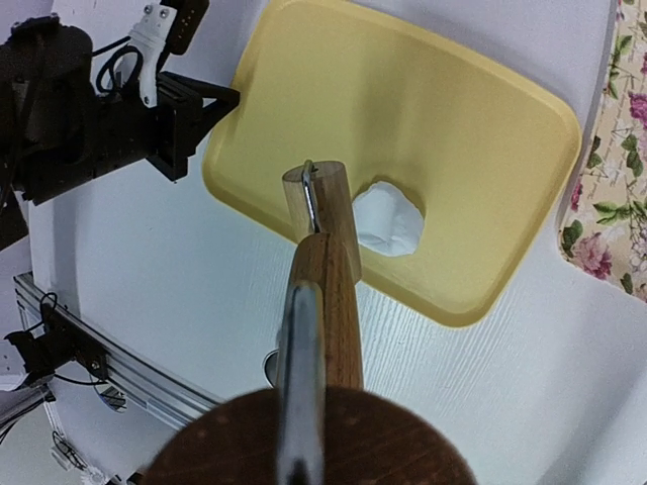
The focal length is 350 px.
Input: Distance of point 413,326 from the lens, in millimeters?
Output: 313 mm
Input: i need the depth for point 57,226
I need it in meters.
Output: 0.470 m
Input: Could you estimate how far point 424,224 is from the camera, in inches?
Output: 11.4 in
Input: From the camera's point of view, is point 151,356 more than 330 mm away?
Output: Yes
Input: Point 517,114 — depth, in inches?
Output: 9.5 in
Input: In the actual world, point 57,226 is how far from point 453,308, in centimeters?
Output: 58.9 cm
